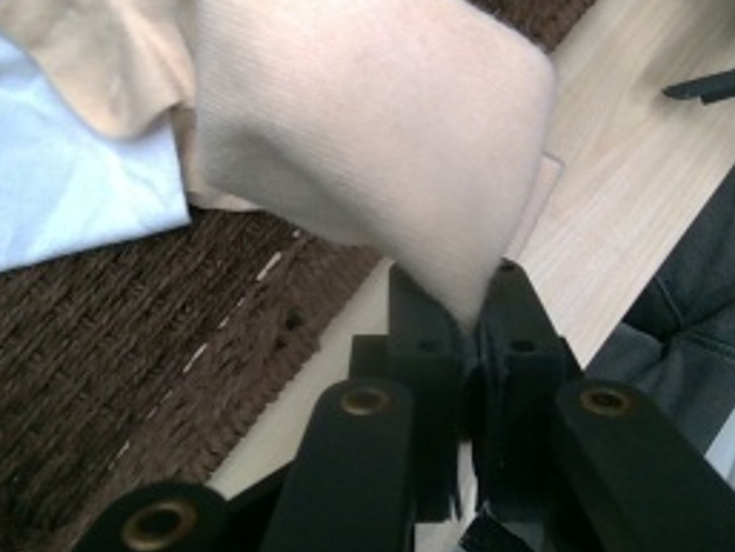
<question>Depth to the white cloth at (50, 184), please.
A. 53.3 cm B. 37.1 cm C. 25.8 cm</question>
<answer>C</answer>
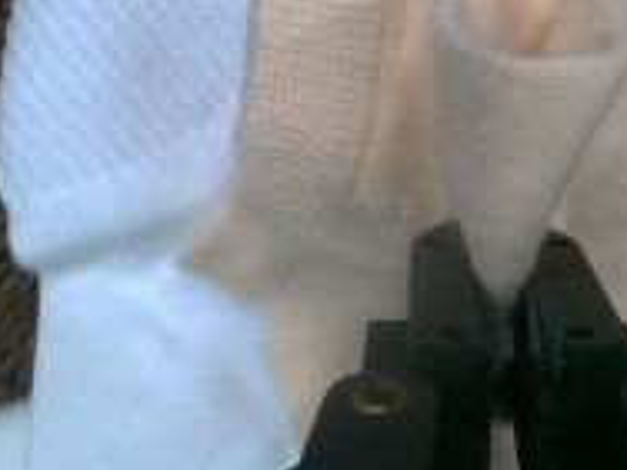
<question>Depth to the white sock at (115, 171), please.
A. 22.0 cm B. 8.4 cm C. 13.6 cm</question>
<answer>C</answer>
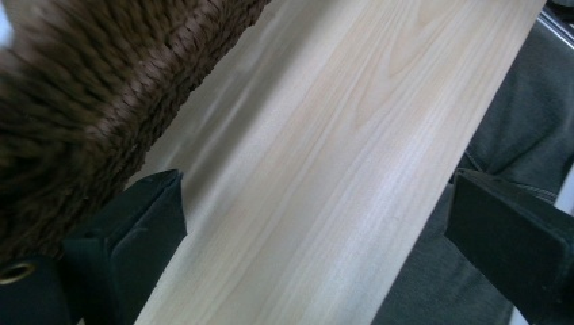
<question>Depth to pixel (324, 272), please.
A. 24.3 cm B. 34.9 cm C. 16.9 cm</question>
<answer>C</answer>
